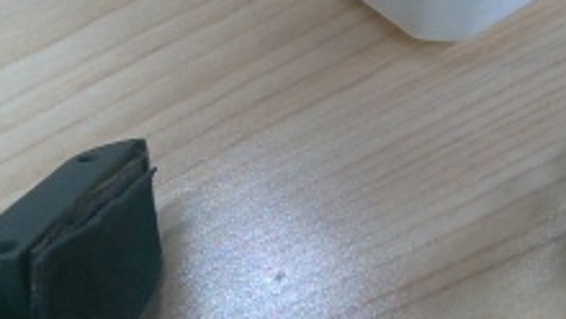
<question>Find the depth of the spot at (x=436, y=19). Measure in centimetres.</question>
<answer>10.9 cm.</answer>
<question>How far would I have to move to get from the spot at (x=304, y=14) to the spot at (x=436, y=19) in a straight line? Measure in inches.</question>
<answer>1.2 in.</answer>
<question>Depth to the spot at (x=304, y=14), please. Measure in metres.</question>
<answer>0.127 m.</answer>
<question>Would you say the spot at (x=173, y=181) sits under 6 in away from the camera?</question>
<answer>Yes.</answer>
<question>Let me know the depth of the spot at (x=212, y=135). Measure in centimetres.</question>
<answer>11.4 cm.</answer>
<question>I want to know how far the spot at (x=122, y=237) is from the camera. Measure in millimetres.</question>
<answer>83 mm.</answer>
